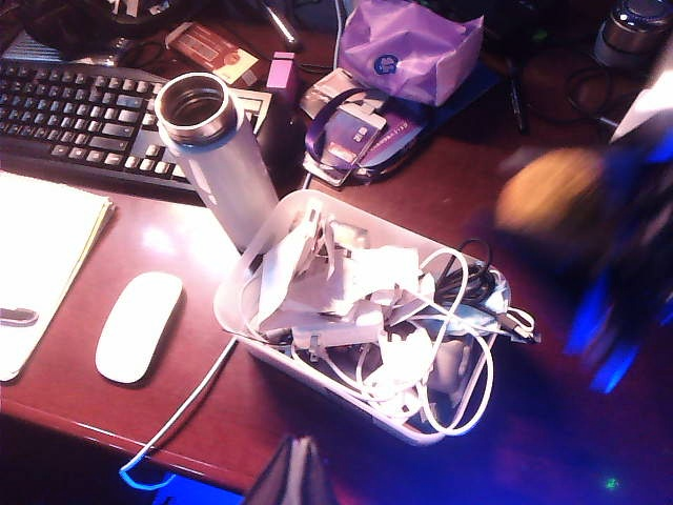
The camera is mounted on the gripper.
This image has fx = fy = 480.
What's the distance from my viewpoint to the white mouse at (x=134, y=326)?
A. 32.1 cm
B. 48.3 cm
B
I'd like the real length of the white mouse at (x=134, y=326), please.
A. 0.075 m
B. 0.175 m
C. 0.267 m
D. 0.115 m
D
